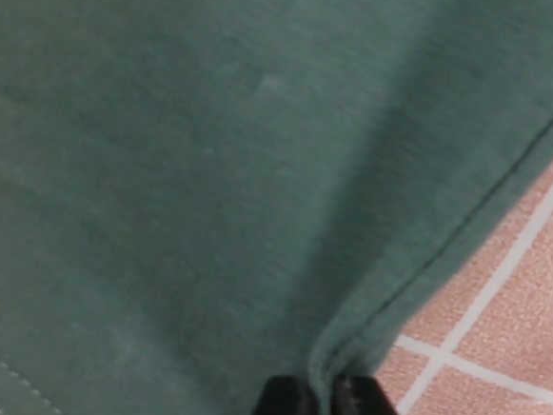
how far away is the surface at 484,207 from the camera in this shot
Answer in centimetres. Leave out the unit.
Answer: 14.1
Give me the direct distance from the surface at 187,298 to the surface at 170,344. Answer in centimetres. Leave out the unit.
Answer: 0.9
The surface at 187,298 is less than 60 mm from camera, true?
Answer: No.
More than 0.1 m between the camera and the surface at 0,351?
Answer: Yes.
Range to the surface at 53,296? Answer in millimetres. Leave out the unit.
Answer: 150
